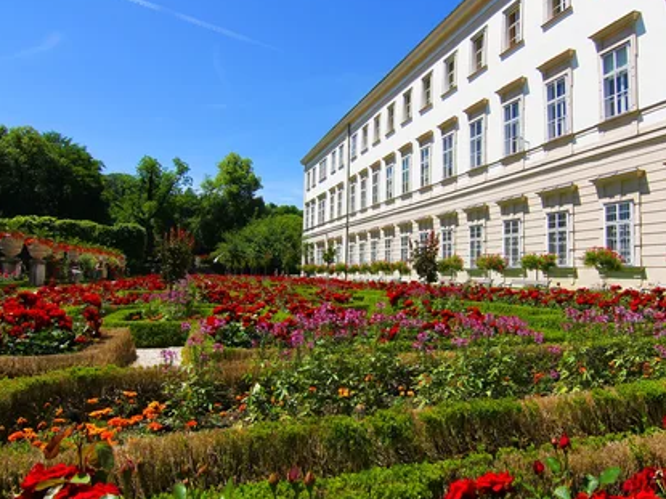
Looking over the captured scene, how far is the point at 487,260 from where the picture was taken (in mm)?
19249

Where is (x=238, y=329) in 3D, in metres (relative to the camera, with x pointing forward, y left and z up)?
(7.26, 1.29, -1.10)

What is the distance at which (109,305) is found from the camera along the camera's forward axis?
1260cm

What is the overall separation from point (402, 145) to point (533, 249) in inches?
571

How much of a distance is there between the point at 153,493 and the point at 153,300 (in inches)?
392

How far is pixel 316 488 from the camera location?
241 cm

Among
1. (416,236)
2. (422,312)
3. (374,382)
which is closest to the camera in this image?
(374,382)

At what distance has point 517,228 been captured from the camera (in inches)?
743

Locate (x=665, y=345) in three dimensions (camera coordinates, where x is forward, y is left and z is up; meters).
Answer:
(5.31, -3.59, -1.04)

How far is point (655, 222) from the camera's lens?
42.0 ft

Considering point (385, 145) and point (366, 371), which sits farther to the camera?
point (385, 145)

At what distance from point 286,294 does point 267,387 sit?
786cm

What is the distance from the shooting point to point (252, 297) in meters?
10.4

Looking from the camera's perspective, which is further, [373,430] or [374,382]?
[374,382]

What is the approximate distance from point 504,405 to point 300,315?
10.8 feet

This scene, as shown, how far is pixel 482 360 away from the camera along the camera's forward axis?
4.68 meters

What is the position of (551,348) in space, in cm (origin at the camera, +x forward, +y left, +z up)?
(526, -229, -104)

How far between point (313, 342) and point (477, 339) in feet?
5.99

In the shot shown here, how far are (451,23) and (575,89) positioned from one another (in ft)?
34.0

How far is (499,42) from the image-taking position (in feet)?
66.7

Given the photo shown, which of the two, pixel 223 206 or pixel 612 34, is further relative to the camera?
pixel 223 206

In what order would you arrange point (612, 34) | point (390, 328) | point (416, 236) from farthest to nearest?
point (416, 236), point (612, 34), point (390, 328)

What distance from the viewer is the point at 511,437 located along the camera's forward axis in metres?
3.56
